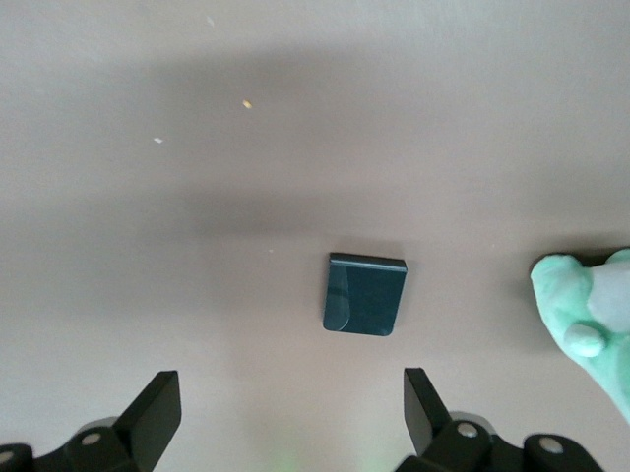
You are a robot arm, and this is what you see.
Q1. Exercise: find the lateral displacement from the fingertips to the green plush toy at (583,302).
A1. right: 21.6 centimeters

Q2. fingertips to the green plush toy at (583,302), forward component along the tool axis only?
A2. about 12.3 centimeters

